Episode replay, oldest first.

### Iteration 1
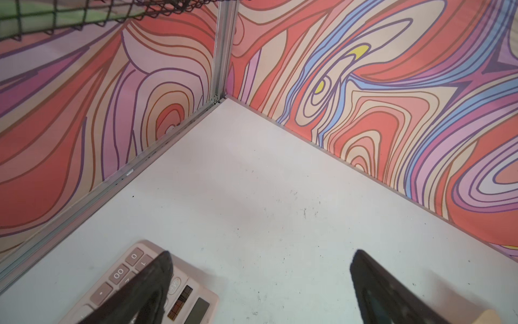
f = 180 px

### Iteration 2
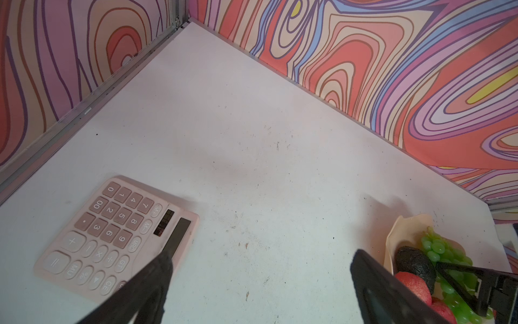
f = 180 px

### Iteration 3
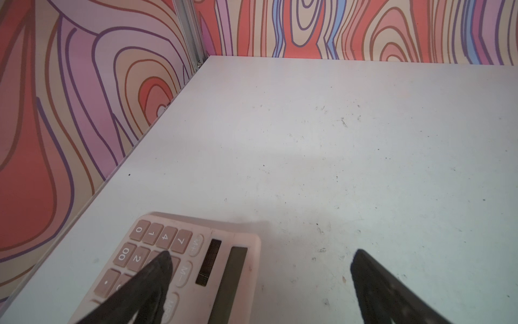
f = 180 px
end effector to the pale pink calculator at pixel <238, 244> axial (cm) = 5
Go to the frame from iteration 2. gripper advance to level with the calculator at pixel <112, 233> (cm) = 11
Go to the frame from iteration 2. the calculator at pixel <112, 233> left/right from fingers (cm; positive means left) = 19
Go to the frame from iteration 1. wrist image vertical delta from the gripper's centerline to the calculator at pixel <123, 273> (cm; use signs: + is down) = 14
